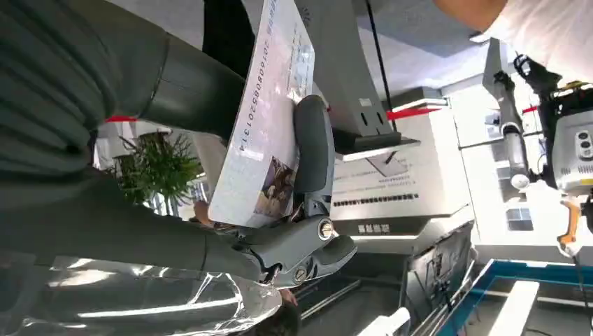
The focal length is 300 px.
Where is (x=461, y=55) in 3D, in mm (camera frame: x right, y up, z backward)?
(2217, 1538, -4034)

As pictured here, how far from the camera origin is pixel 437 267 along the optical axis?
114.77 inches

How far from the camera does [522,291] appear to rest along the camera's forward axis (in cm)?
311.9

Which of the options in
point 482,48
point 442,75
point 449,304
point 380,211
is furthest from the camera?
point 380,211

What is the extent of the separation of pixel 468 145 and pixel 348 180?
7.760 feet

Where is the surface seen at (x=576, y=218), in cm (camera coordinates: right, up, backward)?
(135.8, -23.3, -145.5)

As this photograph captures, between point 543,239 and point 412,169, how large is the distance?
7.046 ft

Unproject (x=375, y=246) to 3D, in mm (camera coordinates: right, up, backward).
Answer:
(1578, -1518, -6039)

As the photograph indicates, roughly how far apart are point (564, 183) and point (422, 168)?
162.56 inches

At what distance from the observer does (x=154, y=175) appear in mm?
2632

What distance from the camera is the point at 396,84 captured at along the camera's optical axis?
4837mm

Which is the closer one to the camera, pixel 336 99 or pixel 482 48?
pixel 336 99

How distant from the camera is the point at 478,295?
340.6 cm

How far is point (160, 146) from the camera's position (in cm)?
270.1

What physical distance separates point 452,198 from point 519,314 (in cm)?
274.0

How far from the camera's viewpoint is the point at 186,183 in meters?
2.704

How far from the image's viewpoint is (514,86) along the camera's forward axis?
1669 mm

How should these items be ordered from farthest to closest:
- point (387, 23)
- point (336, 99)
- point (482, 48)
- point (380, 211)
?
point (380, 211)
point (482, 48)
point (387, 23)
point (336, 99)

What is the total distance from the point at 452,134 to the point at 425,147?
713 millimetres

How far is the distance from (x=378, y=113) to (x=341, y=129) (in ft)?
0.529

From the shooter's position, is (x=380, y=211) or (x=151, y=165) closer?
(x=151, y=165)

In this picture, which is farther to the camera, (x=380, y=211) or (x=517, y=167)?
(x=380, y=211)

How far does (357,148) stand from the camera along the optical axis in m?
0.918
